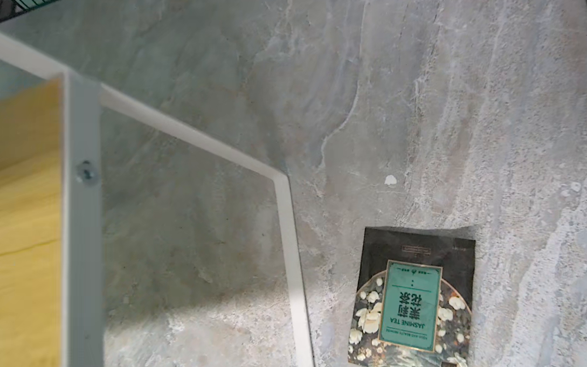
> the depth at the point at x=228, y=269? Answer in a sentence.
Judging by eye, the point at x=228, y=269 is 29.2 cm from the camera.
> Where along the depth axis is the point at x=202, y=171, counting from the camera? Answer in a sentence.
The estimated depth of the point at x=202, y=171 from the camera is 31.8 cm.
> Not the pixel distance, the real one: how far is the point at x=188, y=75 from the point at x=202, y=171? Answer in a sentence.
The point at x=202, y=171 lies at a distance from the point at x=188, y=75 of about 8.3 cm.
